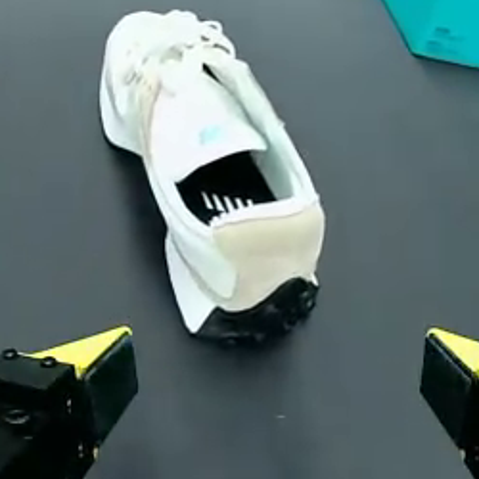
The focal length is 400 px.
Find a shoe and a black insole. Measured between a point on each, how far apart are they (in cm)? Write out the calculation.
Shoe: pixel (184, 106), depth ≈ 23.0 cm
Black insole: pixel (236, 179), depth ≈ 23.5 cm
Offset across the image ≈ 5.3 cm
Depth offset = 23.5 − 23.0 = 0.5 cm
Straight-line distance = √(offset across the image² + depth offset²) = √(5.3² + 0.5²) = 5.3 cm
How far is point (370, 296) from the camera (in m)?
0.284
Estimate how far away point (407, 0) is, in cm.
47.2
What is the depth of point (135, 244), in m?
0.270
